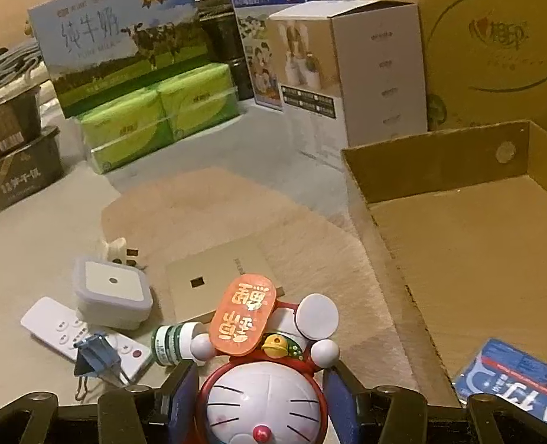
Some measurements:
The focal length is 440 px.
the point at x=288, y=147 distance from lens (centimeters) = 59.4
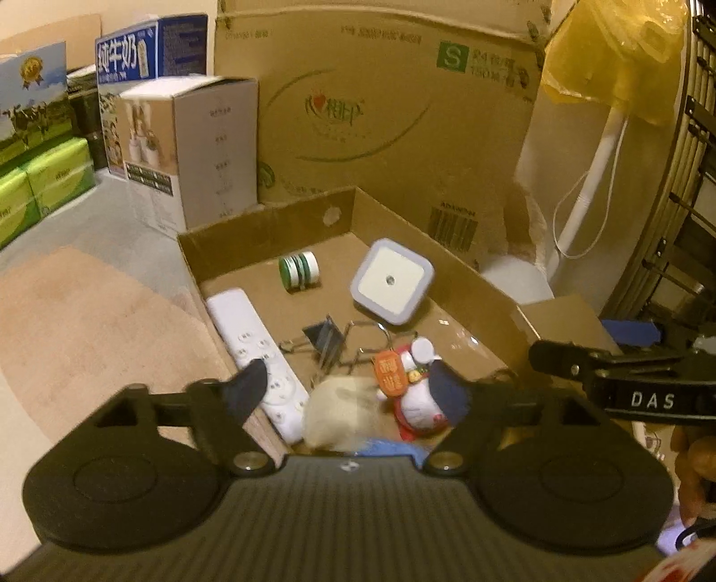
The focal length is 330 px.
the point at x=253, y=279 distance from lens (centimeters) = 33.6
